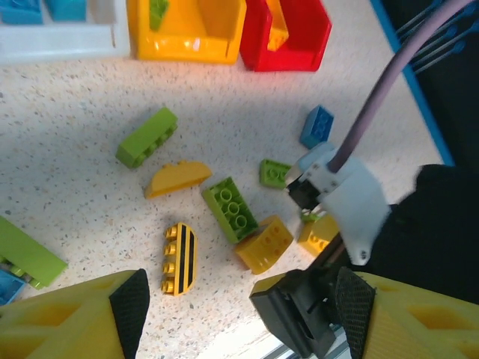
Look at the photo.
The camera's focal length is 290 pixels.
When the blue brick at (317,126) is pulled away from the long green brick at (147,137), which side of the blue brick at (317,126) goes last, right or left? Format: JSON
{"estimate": "left"}
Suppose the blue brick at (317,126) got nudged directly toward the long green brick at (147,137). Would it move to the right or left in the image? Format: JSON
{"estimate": "left"}
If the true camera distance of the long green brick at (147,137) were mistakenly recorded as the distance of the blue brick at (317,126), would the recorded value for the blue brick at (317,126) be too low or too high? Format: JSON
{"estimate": "too low"}
